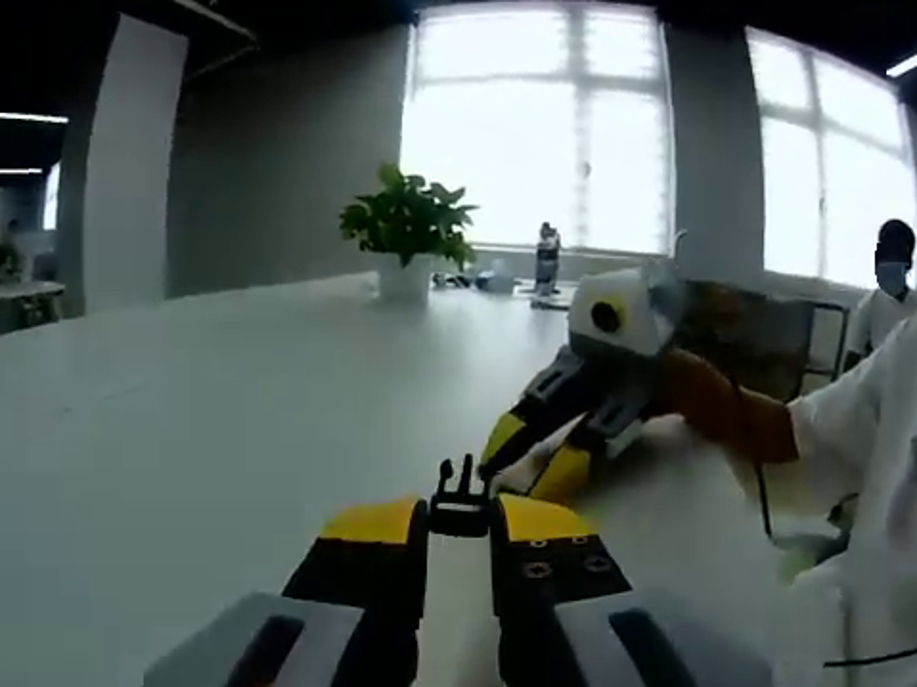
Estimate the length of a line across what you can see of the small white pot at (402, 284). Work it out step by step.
Physical size ≈ 13.0 cm
Edges: (380, 279), (429, 279)
Size in the image = 429 − 380 = 49 px
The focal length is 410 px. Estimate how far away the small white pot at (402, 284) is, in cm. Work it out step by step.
Distance = focal length × physical size / size in the image = 410 × 13.0 / 49 = 108.8 cm
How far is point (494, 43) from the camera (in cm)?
227.8
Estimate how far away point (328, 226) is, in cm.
266.3
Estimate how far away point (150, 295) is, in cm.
234.0
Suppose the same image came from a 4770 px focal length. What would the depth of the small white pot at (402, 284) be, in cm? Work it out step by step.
Distance = focal length × physical size / size in the image = 4770 × 13.0 / 49 = 1265.5 cm
